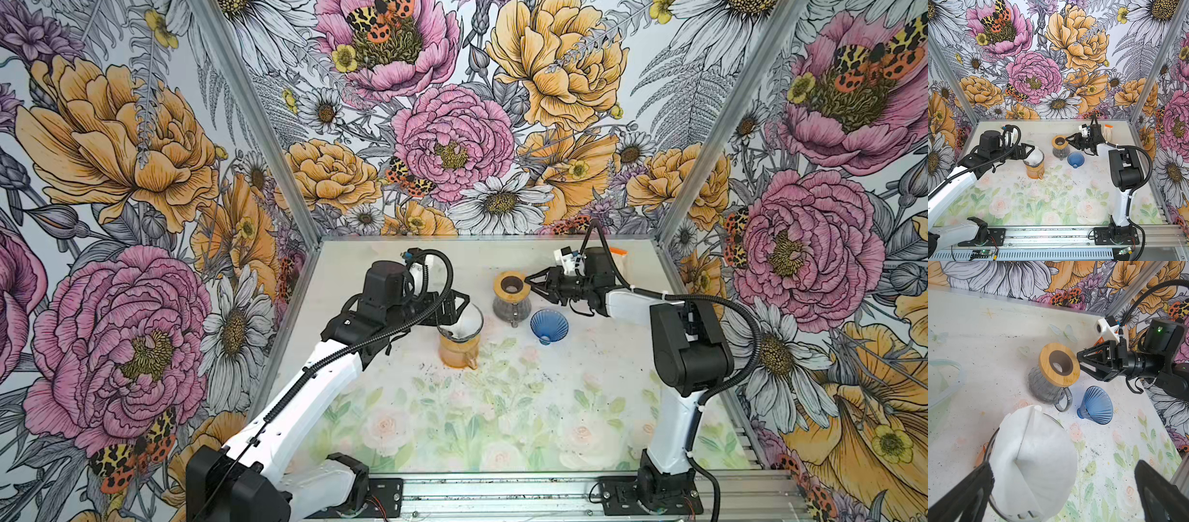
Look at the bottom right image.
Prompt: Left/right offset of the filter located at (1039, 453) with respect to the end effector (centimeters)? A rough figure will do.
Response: 3 cm to the left

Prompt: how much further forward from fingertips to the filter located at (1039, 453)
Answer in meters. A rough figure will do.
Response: Around 0.09 m

